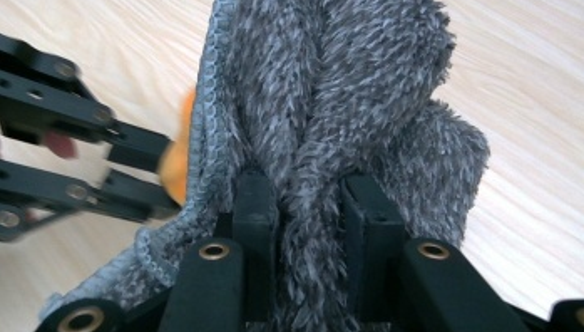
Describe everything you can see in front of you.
A fuzzy grey cloth with a stitched edge is between my two black jaws, above a pale wood-grain surface. On the left, another black jointed gripper reaches in, with a blurry orange object at its tip, partly hidden by the cloth. A small pinkish shape is also visible behind that gripper.

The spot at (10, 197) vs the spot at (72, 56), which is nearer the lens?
spot at (10, 197)

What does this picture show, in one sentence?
It shows a fuzzy grey cloth between black gripper jaws over a pale wood-grain surface, with a second black gripper and an orange object on the left.

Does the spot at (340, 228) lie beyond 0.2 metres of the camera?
no

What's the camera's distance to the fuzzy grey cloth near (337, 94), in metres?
0.091

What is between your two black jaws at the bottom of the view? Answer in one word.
Cloth

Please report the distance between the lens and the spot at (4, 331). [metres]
0.203

